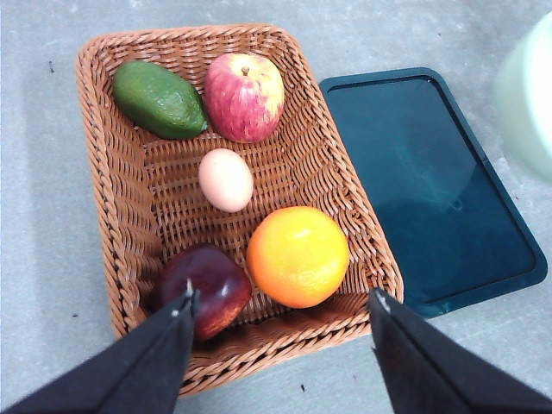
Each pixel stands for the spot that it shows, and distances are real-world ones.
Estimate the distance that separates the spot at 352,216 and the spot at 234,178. 4.0 inches
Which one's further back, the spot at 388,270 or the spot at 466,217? the spot at 466,217
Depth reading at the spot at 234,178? 12.5 inches
